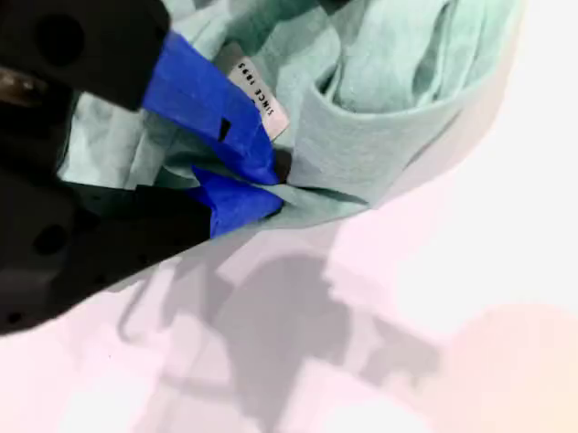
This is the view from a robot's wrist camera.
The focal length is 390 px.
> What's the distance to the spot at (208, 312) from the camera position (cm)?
13.3 centimeters.
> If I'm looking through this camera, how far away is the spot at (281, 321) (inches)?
4.5 inches.
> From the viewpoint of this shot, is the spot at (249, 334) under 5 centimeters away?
No.
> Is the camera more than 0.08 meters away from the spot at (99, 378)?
Yes.
